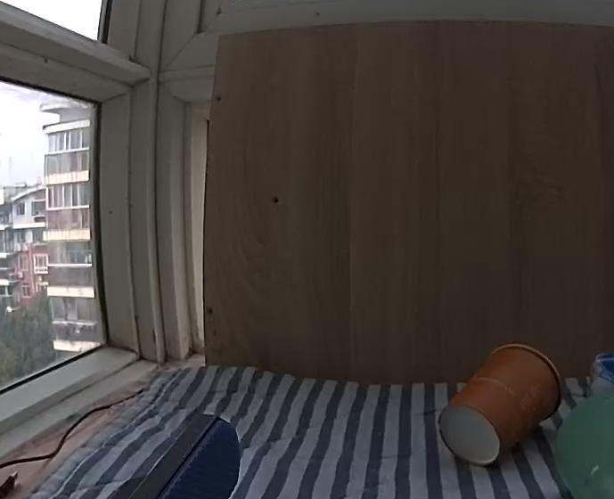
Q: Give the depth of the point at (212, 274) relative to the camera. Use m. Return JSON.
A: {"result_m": 0.632}
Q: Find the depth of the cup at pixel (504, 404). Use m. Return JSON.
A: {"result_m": 0.358}
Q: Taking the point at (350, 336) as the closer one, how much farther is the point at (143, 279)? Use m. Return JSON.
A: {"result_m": 0.110}
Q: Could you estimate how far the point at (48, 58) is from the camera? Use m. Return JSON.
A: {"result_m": 0.507}
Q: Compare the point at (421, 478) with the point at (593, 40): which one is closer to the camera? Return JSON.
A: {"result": "point at (421, 478)"}
